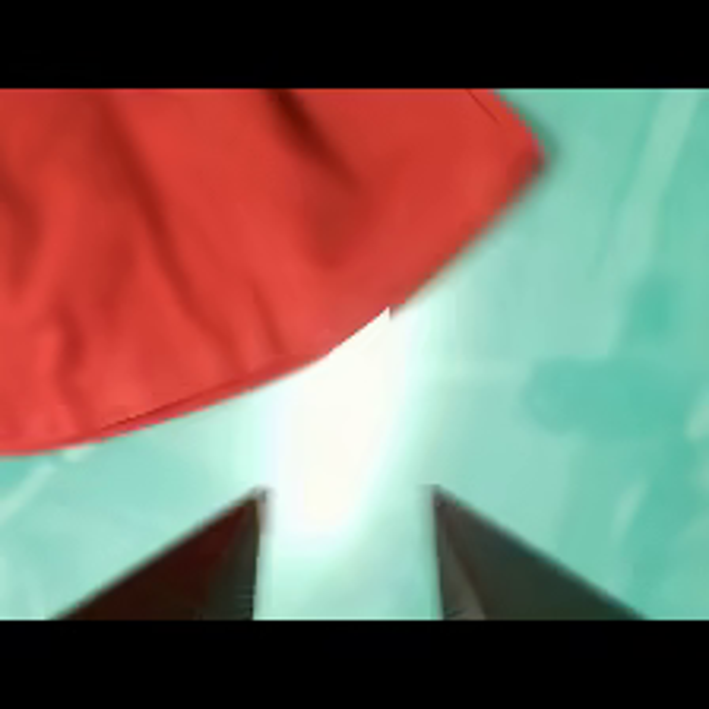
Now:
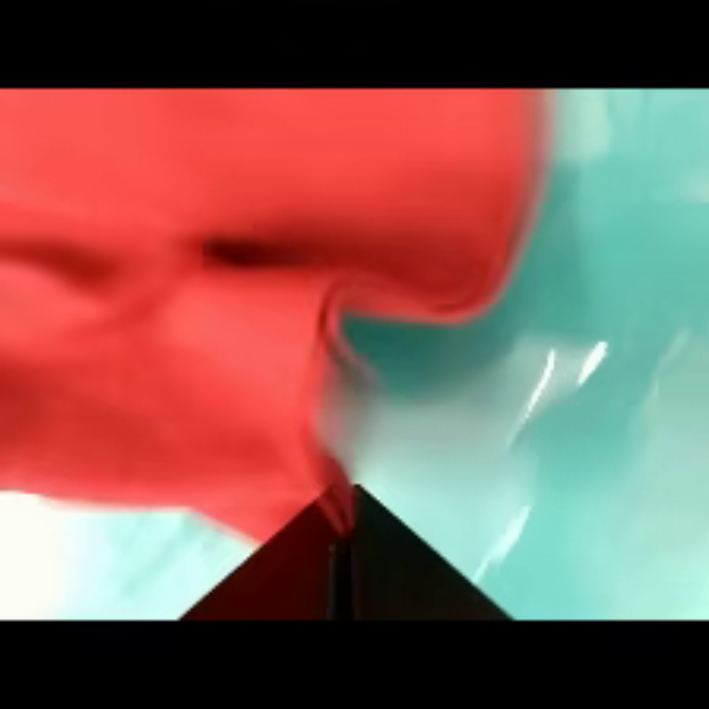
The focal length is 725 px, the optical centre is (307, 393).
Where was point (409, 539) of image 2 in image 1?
on the gripper
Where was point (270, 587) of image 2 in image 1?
on the gripper
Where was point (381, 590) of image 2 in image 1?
on the gripper
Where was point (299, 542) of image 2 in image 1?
on the gripper
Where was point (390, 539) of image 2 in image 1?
on the gripper
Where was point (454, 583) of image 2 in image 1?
on the gripper
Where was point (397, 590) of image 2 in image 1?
on the gripper
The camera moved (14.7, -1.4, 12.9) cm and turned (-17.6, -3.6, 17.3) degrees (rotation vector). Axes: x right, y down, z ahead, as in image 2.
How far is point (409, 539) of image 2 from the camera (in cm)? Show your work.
Same point in image 1: it moves with the camera, so can't triangulate
Depth by eye ≈ 13.4 cm
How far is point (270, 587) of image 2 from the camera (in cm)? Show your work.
Same point in image 1: it moves with the camera, so can't triangulate
Depth by eye ≈ 11.4 cm
